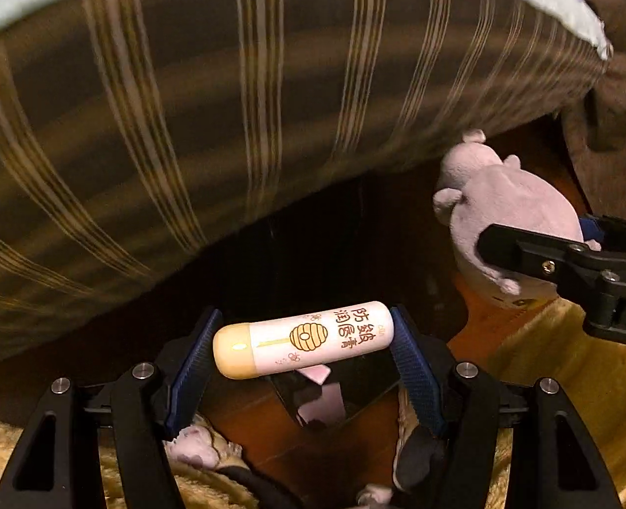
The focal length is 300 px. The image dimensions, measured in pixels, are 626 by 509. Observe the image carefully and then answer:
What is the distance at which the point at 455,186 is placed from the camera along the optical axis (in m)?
0.168

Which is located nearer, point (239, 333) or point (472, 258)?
point (239, 333)

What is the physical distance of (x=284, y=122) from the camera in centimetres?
10.4

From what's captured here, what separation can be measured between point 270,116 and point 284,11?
38 millimetres

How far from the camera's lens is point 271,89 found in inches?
3.47

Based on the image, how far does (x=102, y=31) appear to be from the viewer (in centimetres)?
4.5

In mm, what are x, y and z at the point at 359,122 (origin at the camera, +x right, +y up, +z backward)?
(21, 57, -124)

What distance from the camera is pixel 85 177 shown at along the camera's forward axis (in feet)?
0.247

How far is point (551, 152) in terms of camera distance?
78.4 cm

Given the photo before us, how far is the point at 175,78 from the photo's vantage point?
0.223 ft

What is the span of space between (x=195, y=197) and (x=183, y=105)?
0.149ft

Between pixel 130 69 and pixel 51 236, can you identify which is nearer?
pixel 130 69

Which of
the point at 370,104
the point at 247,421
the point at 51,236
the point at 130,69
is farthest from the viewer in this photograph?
the point at 247,421

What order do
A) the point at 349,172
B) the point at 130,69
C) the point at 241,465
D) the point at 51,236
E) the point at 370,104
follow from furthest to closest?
1. the point at 241,465
2. the point at 349,172
3. the point at 370,104
4. the point at 51,236
5. the point at 130,69

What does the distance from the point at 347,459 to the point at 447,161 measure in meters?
0.430

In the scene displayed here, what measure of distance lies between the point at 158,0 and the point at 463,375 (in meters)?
0.126

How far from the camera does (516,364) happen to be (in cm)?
25.7

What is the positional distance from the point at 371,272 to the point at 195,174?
0.365m

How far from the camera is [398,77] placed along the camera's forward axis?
0.111 m

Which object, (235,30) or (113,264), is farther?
(113,264)

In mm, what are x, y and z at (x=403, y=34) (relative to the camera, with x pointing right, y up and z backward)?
(36, 85, -92)

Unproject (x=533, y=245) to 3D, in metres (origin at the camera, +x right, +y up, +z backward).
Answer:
(0.088, 0.002, -0.098)
